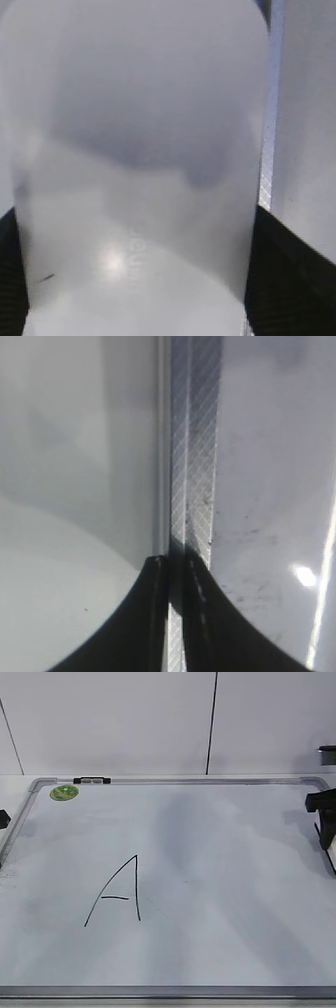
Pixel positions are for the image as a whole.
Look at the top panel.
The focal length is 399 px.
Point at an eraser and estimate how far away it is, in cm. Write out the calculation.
Pixel: (134, 151)
Endpoints: (12, 166), (258, 166)
Size in the image = 258 - 12 = 246 px
True size ≈ 6.4 cm
Depth = focal length · true size / size in the image = 399 · 6.4 / 246 = 10.4 cm
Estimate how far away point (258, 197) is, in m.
0.179
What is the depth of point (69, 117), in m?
0.100
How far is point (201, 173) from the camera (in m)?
0.103
